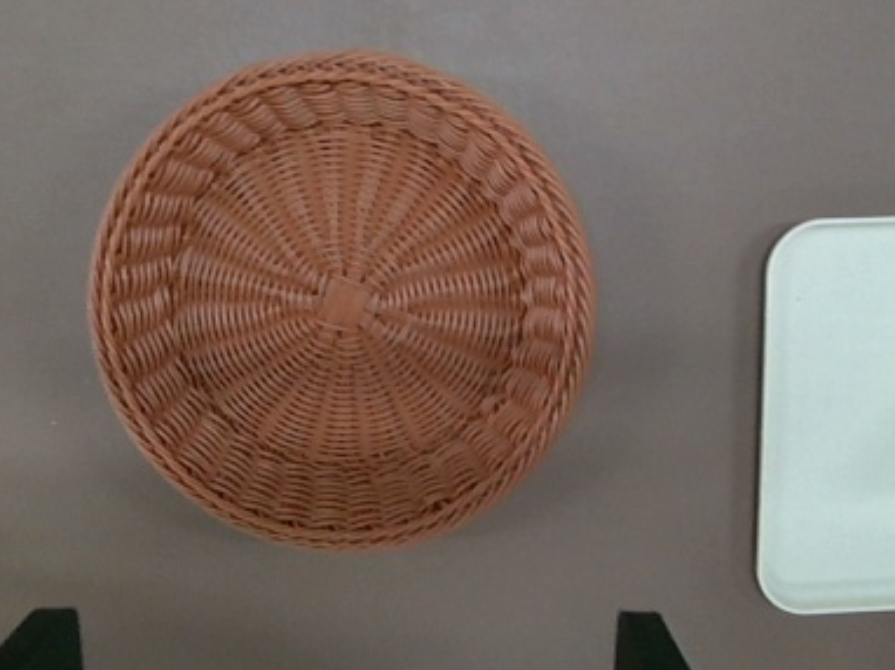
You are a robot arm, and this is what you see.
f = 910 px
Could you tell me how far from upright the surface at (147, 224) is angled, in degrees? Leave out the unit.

28

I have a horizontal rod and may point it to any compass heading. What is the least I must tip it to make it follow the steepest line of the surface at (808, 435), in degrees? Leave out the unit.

0

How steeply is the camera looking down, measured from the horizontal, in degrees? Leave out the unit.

80

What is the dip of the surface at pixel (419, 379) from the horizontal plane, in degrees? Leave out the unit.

1

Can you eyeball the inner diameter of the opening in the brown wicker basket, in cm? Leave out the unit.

27

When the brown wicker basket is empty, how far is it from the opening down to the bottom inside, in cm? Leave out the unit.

4

